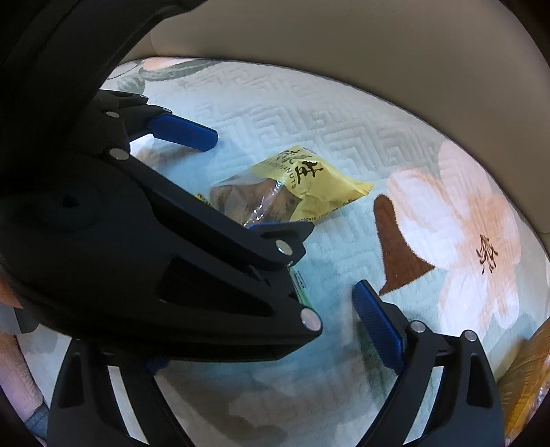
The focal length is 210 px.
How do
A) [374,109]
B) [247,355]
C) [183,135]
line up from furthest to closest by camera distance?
[374,109] > [183,135] > [247,355]

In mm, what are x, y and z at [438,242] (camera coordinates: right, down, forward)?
(108, 12, 109)

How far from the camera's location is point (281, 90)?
159mm

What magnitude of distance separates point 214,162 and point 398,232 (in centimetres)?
12.4

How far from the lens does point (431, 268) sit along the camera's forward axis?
0.10 metres

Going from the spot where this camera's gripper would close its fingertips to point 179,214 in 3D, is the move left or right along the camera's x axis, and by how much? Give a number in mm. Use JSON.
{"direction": "left", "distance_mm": 25}

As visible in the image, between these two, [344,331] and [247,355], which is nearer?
[247,355]

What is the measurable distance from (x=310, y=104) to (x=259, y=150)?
66mm

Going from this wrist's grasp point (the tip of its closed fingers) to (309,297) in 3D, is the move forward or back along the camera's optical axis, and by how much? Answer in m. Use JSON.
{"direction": "back", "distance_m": 0.030}

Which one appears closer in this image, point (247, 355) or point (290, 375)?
point (247, 355)

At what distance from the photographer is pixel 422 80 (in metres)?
0.11

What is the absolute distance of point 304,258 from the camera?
10.6 cm

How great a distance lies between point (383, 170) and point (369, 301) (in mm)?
90

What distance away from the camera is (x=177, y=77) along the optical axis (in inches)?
6.97

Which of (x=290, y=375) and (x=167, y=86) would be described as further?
(x=167, y=86)

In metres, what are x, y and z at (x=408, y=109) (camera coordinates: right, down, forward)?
(0.125, -0.108, 0.147)

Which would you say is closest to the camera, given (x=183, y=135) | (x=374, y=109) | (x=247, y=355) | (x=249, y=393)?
(x=247, y=355)

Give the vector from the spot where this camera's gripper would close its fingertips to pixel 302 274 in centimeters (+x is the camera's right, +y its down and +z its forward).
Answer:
(1.2, -1.2, -2.7)

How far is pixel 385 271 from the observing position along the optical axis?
0.10 metres

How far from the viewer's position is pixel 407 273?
102 millimetres

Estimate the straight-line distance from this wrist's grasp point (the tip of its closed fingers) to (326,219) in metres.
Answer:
0.05

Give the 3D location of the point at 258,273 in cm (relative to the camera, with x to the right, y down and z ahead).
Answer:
(-0.5, 1.5, 6.3)

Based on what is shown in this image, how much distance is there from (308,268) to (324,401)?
0.07 metres

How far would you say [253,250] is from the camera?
60mm

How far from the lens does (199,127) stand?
11.7 centimetres

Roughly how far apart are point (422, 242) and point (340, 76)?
0.530 ft

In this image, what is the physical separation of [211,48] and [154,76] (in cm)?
7.8
